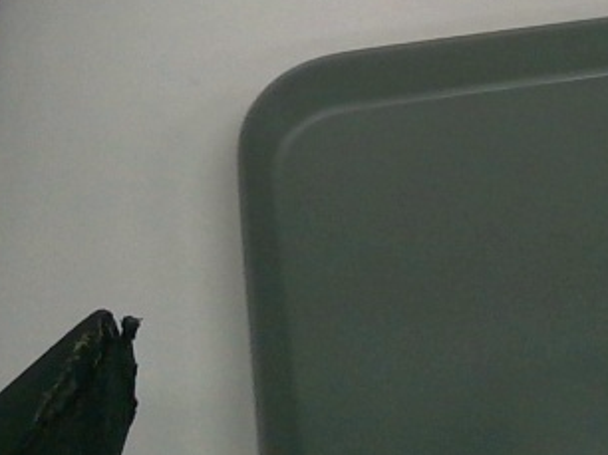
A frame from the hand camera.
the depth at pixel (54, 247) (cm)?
24.1 cm.
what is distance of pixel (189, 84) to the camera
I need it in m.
0.271 m.
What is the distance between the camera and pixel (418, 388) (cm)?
20.8 cm.
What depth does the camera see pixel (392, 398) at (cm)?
20.7 cm.
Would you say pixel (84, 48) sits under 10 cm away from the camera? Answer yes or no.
No.
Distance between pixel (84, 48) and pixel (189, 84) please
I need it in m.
0.042 m.
